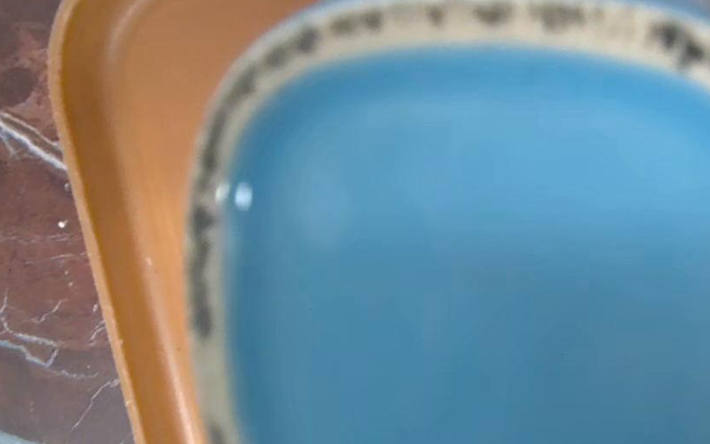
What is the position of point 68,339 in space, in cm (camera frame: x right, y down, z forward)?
(-8.3, 3.2, 21.0)

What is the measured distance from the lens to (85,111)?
17.2 centimetres

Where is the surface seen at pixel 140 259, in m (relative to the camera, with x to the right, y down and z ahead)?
(-0.056, 0.009, 0.186)

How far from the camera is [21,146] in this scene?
0.195m

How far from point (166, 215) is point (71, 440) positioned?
0.283 ft

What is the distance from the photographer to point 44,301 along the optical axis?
20.9cm

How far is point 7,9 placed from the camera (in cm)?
18.4

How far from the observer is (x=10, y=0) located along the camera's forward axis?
7.20 inches

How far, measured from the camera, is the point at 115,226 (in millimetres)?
181

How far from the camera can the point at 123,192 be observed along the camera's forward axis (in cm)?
18.1

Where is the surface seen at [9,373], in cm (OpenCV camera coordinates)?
(-10.3, 4.3, 22.2)

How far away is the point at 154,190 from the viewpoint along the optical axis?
0.179m

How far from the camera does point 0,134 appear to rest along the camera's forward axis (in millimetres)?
196

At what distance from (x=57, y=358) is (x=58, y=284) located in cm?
2.4
